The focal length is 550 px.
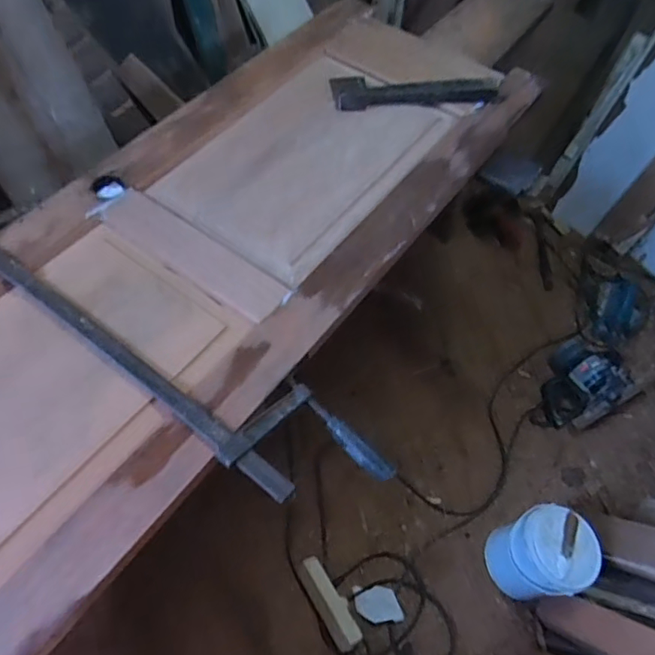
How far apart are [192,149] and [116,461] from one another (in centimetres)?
60.7

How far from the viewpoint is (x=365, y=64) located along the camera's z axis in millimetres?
1239

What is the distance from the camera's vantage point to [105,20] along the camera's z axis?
1470mm

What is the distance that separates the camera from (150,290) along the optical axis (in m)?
0.880

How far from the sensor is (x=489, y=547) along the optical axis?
1.325 meters

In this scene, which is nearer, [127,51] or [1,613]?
[1,613]

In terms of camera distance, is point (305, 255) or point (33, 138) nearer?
point (305, 255)

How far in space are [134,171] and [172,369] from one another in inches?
16.92

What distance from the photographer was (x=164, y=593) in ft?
4.027

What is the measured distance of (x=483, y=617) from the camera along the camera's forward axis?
129.2cm

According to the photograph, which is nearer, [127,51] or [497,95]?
[497,95]

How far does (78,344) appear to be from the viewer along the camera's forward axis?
806 mm

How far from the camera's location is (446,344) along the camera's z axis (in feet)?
5.928

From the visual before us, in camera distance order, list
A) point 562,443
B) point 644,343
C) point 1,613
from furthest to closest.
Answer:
point 644,343
point 562,443
point 1,613

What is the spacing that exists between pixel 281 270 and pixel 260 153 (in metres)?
0.266

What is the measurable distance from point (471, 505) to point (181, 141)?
112.4 cm

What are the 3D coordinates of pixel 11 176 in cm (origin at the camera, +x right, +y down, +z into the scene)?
(-70.2, -33.6, 122.9)

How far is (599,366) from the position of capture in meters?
1.613

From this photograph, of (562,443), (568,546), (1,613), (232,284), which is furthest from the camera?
(562,443)

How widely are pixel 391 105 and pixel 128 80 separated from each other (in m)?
0.795

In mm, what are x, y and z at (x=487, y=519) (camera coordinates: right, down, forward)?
(405, 485, 1397)

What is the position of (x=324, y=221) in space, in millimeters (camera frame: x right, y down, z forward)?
(-6, -184, 959)

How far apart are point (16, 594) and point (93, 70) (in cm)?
114.3
